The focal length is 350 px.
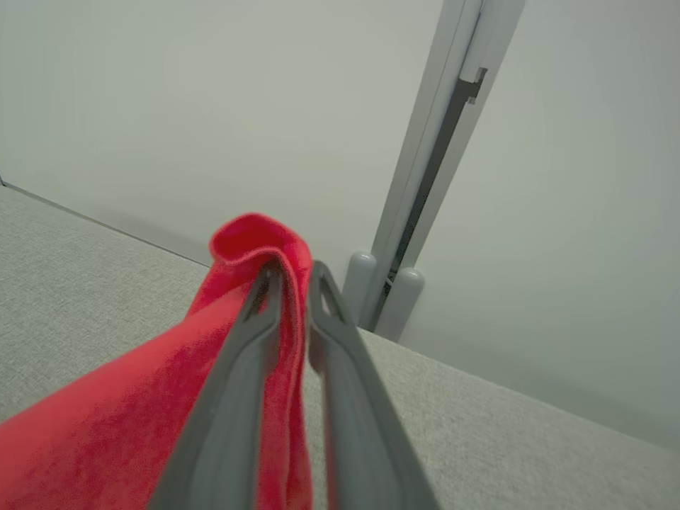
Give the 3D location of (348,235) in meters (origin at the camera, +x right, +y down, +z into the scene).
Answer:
(0.011, -0.028, 0.503)

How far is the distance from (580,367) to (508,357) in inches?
3.34

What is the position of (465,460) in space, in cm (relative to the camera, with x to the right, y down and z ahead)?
(6.6, 10.9, 19.2)

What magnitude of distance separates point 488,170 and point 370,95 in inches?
5.99

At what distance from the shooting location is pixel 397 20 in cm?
34.4

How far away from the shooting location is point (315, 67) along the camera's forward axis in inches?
15.40

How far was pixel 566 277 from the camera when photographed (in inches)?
16.97

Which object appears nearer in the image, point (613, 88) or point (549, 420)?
point (549, 420)

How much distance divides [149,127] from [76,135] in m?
0.20

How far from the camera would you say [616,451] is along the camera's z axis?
23.0cm

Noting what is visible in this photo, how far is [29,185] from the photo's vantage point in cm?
73.5

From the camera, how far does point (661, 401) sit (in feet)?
1.56

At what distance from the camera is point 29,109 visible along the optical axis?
0.59 meters

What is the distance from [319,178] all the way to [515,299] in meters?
0.30

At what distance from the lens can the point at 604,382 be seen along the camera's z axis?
49.1 centimetres

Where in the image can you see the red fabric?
[127, 410]

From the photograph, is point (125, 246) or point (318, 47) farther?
point (318, 47)

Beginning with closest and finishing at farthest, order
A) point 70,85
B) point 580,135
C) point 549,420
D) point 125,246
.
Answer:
point 549,420, point 125,246, point 580,135, point 70,85

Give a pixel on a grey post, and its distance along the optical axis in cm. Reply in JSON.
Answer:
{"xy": [399, 197], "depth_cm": 45.0}
